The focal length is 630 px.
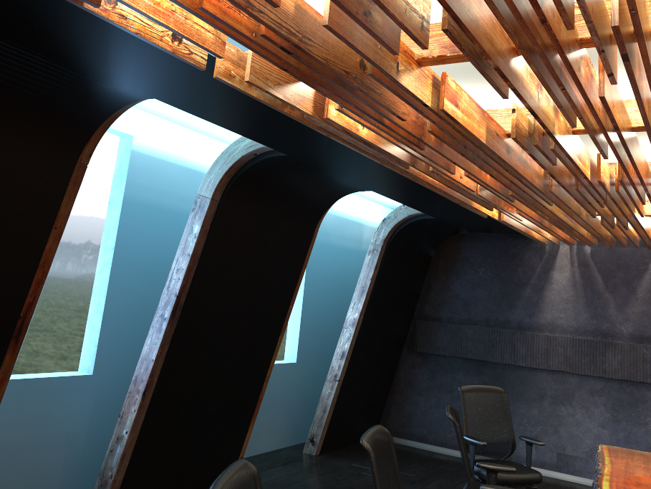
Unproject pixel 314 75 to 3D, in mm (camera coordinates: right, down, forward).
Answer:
(-51, -786, 2863)

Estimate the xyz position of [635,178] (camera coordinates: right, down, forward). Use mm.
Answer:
(2242, -477, 4488)

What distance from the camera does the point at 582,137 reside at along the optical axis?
5.60 metres

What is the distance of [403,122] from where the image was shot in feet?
11.6

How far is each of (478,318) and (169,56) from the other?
696cm

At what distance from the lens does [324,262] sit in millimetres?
9247

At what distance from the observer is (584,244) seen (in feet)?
27.0

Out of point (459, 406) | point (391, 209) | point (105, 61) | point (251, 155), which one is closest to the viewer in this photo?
point (105, 61)

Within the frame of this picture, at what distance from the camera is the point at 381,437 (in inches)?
147

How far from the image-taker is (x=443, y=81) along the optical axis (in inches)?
124

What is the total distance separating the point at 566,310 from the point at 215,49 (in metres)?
7.10

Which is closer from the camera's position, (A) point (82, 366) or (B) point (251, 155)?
(B) point (251, 155)

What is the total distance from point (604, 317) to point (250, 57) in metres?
6.83

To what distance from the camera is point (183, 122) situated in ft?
21.2

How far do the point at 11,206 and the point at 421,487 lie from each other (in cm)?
540

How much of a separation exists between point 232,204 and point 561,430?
5.47 metres

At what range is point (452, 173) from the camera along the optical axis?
15.3ft

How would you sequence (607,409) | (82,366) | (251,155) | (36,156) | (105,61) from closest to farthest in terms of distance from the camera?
(105,61), (36,156), (251,155), (82,366), (607,409)

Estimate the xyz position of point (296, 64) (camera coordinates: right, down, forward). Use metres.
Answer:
(-0.13, -0.80, 2.74)

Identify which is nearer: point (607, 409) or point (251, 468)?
point (251, 468)

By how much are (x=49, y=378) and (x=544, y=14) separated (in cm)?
503

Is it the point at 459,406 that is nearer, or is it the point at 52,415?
the point at 52,415

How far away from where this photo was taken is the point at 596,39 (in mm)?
2165
